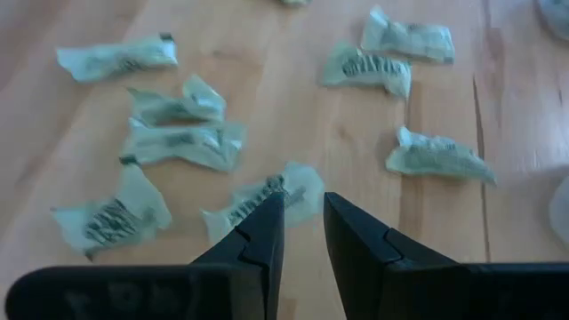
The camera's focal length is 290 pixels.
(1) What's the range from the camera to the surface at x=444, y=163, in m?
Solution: 0.146
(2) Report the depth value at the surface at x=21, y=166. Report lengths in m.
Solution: 0.141
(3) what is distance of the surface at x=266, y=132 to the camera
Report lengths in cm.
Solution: 15.8
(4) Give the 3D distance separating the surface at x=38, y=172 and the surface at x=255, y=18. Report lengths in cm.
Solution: 15.1
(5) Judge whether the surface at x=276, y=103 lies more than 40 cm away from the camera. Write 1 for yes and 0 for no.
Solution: 0
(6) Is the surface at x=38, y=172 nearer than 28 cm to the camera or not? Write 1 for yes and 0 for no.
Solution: 1
